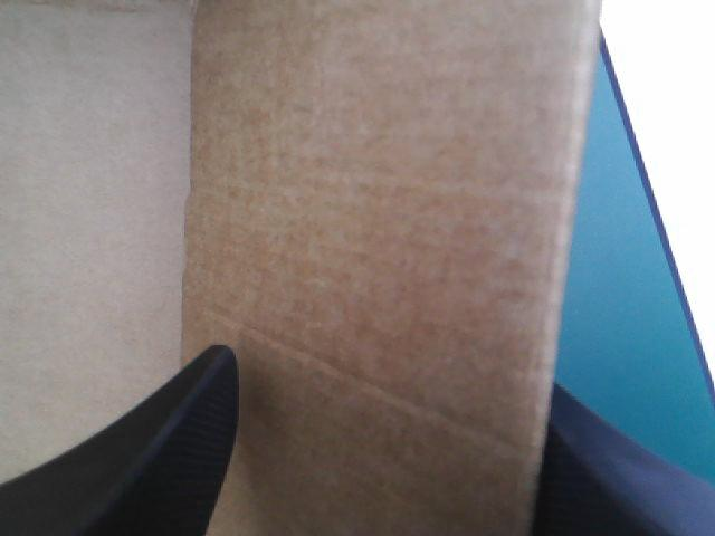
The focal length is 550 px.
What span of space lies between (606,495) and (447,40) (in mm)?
70

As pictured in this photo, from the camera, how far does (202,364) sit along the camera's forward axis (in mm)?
107

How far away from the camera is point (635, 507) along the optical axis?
0.218ft

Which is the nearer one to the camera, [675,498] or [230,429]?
[675,498]

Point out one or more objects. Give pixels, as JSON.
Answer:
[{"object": "brown wall panel", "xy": [380, 223]}]

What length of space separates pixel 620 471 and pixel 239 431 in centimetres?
10.3

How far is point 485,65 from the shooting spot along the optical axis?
86 mm

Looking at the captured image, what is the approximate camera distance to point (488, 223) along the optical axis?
0.086 metres

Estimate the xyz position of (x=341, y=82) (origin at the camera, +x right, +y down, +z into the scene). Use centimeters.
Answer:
(-0.3, -3.3, 11.3)

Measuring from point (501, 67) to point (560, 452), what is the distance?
59 millimetres

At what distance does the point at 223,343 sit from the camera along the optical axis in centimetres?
15.2

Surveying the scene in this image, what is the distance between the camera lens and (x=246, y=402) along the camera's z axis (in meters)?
0.147

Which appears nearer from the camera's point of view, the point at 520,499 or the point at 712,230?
the point at 520,499

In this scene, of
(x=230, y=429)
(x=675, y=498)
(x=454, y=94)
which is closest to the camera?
(x=675, y=498)

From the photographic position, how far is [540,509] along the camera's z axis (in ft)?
0.296

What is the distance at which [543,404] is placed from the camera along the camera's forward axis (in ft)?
0.275

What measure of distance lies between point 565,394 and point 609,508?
0.102ft

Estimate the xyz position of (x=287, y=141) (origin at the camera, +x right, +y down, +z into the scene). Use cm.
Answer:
(-1.6, -2.3, 12.5)
